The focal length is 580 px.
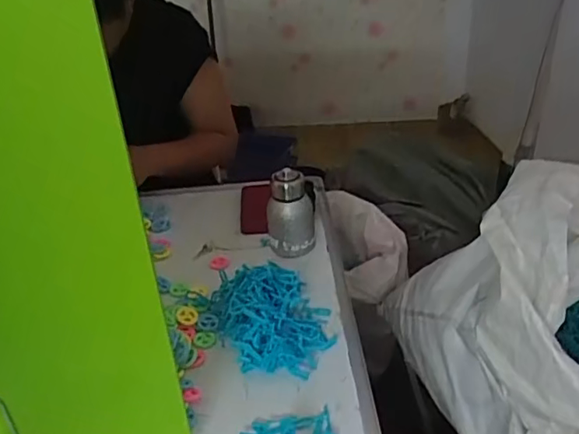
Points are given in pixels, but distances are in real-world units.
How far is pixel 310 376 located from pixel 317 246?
0.835 ft

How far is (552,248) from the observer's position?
595mm

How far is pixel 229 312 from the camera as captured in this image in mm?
749

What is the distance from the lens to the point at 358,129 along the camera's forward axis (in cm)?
221.2

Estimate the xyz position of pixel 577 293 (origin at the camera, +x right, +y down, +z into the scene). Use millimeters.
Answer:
(357, 95, 716)

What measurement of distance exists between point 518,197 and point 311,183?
18.16 inches

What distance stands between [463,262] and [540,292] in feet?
0.78

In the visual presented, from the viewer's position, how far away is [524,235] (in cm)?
61.5

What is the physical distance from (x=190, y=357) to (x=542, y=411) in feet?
1.34

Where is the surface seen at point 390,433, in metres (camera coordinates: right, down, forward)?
(0.184, 0.396, 1.051)

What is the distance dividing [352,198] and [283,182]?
491mm

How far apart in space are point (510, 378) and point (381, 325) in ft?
1.86

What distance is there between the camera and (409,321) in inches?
35.05

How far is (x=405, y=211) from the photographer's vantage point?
154.7 cm

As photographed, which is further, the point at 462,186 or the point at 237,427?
the point at 462,186

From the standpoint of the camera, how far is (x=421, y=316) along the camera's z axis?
0.86 meters

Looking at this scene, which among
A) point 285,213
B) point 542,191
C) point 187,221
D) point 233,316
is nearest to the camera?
point 542,191

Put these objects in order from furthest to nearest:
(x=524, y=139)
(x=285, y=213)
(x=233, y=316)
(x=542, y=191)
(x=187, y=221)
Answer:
1. (x=524, y=139)
2. (x=187, y=221)
3. (x=285, y=213)
4. (x=233, y=316)
5. (x=542, y=191)

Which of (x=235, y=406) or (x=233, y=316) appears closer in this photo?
(x=235, y=406)

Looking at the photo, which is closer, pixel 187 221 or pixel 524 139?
pixel 187 221

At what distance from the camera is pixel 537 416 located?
2.071 feet

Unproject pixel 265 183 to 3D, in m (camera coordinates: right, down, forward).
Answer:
(-0.044, -0.062, 1.076)

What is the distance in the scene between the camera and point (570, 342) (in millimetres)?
837
